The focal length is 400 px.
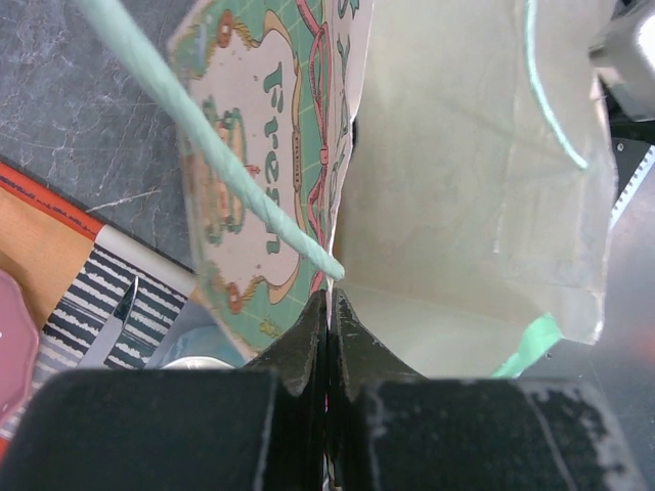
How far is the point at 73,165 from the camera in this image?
1.140 ft

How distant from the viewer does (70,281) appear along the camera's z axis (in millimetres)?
351

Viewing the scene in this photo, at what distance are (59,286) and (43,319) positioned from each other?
0.106ft

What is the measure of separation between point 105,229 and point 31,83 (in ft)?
0.452

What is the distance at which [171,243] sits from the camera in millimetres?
368

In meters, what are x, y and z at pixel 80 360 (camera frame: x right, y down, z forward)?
(-0.228, 0.102, 0.358)

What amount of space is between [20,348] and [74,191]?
0.142 metres

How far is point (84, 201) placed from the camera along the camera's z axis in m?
0.352

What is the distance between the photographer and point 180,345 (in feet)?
1.072

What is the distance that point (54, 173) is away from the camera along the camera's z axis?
1.133 ft

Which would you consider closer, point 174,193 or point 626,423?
point 174,193

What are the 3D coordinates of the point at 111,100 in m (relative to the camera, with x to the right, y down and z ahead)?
(-0.196, -0.129, 0.349)

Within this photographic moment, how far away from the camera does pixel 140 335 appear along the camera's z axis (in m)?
0.366

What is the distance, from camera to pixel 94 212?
354 millimetres

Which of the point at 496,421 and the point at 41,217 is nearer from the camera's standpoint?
the point at 496,421

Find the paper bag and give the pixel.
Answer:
(461, 174)

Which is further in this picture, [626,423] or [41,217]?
[626,423]

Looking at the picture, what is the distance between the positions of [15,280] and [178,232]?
0.440ft
